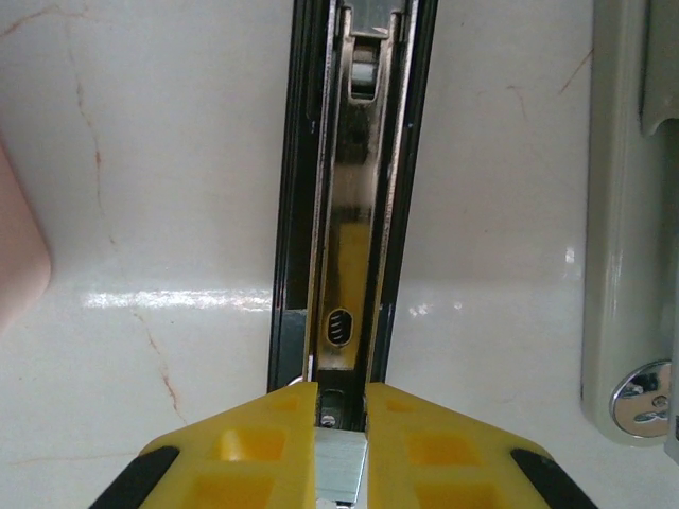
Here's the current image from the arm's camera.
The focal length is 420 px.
Query: the depth at point (175, 390), in inches?
Result: Point (175, 390) appears at a camera distance of 5 in.
Query: Which is further into the scene, point (497, 52) or point (442, 433)?
Result: Depth comparison of point (497, 52) and point (442, 433): the farther is point (497, 52).
Query: Which lies at the greater depth: point (99, 67) or point (49, 319)?
Result: Of point (99, 67) and point (49, 319), the one with the larger depth is point (49, 319).
Query: Could you tell me how far apart point (508, 206) and point (49, 319) really are, in inches?
Result: Taking depth into account, point (508, 206) and point (49, 319) are 6 in apart.
